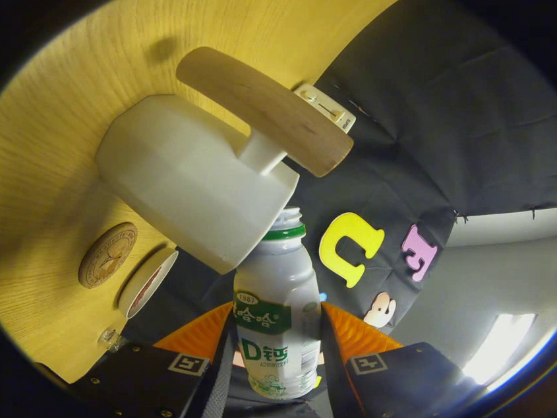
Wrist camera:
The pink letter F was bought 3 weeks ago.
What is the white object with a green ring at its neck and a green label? A drink bottle
Compute the norm of the vector from the round wooden coaster at x=107, y=254 to the white cup at x=191, y=179. Answer in cm. Number only. 13.5
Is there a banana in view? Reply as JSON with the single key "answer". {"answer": "no"}
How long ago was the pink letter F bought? The pink letter F was bought 3 weeks ago.
Which of the two, pixel x=434, y=229 or the round wooden coaster at x=107, y=254, is further from the camera? pixel x=434, y=229
Along the viewing direction, how far away is pixel x=426, y=208? Answer in cm. Number only. 100.2
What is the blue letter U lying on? The U is yellow; black cloth
Find the depth of the white cup at x=191, y=179. Answer in cm. Number only. 7.6
